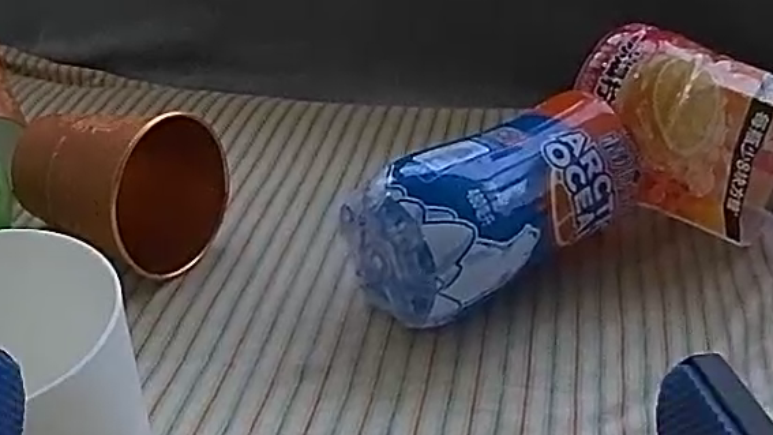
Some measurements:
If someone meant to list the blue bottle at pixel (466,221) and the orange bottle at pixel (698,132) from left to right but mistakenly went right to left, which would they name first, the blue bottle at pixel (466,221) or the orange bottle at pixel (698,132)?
the orange bottle
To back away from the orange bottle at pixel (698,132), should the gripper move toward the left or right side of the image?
left
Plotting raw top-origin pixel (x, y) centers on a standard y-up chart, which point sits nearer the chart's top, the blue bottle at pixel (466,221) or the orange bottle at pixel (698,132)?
the blue bottle
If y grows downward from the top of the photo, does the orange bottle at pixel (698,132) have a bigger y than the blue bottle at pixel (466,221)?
no
